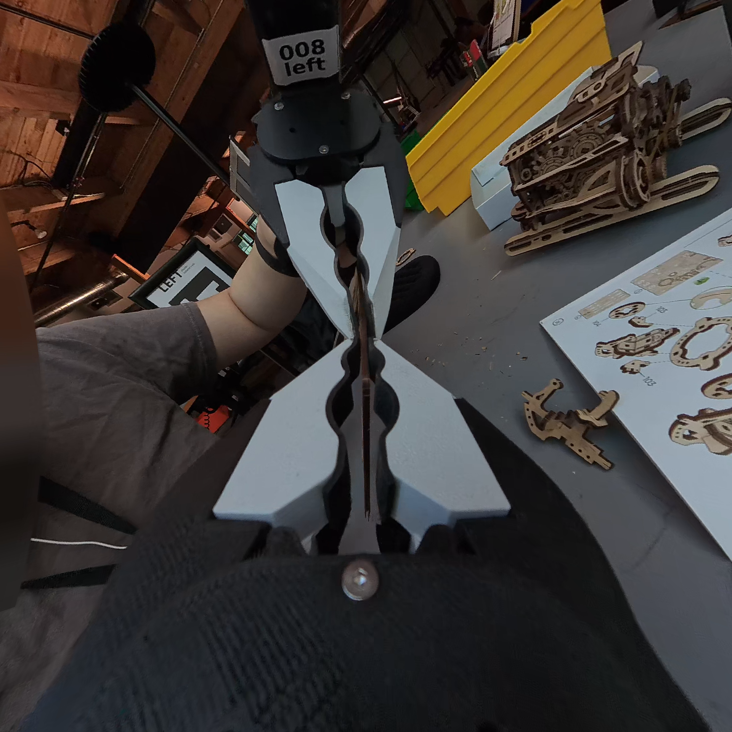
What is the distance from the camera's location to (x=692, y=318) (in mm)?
139

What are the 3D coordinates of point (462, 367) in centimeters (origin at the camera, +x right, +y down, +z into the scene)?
(7.8, 0.1, 24.9)

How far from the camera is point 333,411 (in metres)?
0.093

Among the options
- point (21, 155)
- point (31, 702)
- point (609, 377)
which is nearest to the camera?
point (609, 377)

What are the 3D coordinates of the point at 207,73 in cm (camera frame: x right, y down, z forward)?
(-208.0, -383.8, 403.3)

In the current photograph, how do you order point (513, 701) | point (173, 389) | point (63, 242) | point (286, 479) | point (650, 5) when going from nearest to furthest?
1. point (513, 701)
2. point (286, 479)
3. point (173, 389)
4. point (650, 5)
5. point (63, 242)

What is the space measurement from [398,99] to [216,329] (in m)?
4.890

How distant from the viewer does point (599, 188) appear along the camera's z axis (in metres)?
0.201

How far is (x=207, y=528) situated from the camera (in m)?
0.062

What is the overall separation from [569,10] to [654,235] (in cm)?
39.3

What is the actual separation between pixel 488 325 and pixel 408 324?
4.92 inches

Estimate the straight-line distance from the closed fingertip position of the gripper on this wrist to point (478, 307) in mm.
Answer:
176

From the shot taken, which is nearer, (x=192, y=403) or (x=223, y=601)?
(x=223, y=601)

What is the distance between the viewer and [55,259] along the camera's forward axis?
4.478 meters

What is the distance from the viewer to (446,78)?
4.945m

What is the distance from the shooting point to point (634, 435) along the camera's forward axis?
0.122 m

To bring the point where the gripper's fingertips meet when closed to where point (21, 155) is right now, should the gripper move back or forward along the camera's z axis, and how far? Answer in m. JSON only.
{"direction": "forward", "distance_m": 3.142}

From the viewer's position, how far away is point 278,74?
0.172 meters

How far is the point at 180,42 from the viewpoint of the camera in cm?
372.0

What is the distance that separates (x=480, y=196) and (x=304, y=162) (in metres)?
0.350

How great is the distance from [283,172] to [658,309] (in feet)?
0.699

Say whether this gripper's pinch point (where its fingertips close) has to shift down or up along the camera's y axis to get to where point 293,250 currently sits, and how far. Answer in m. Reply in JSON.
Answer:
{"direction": "up", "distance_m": 0.048}

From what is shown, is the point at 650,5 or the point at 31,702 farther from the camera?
the point at 650,5

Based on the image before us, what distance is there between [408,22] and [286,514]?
7159 mm

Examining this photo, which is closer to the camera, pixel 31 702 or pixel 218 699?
pixel 218 699

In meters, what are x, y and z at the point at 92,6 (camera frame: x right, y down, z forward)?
(-2.504, -3.297, 2.815)

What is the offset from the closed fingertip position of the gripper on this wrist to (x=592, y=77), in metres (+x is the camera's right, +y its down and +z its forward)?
(0.156, -0.183, 0.056)
